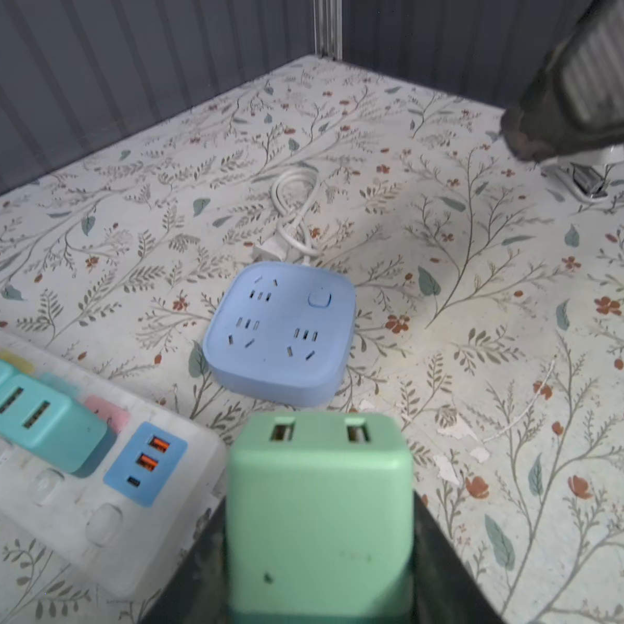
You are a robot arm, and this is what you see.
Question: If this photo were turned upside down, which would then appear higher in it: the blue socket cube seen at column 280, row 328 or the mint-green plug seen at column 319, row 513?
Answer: the mint-green plug

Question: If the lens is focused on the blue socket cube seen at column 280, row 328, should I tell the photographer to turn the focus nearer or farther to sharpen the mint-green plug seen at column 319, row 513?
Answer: nearer

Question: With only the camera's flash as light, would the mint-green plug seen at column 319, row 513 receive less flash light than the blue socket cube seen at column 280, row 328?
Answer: no

